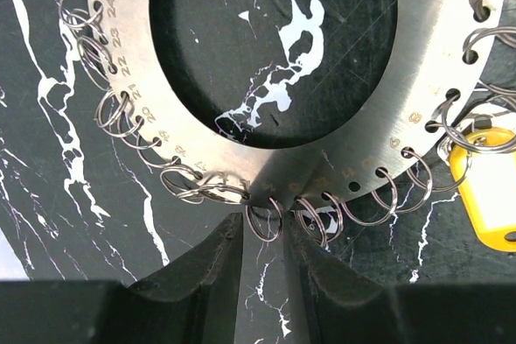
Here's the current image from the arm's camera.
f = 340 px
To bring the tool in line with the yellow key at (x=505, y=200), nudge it right.
